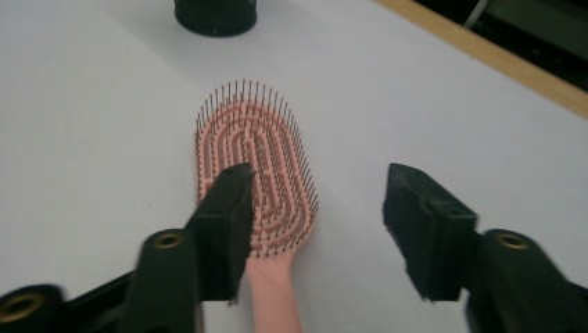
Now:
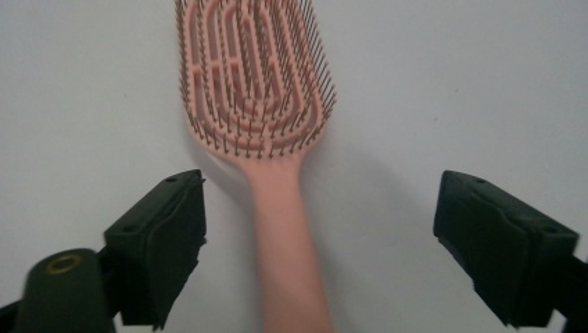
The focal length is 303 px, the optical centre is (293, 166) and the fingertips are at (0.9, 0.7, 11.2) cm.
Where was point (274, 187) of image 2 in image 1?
[270, 282]
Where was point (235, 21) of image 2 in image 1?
[239, 143]
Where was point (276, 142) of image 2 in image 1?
[272, 242]
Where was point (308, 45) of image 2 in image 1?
[297, 158]
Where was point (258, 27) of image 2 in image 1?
[256, 146]
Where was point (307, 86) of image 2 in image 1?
[297, 193]
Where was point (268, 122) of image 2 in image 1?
[265, 226]
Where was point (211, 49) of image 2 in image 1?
[220, 165]
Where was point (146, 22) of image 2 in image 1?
[170, 145]
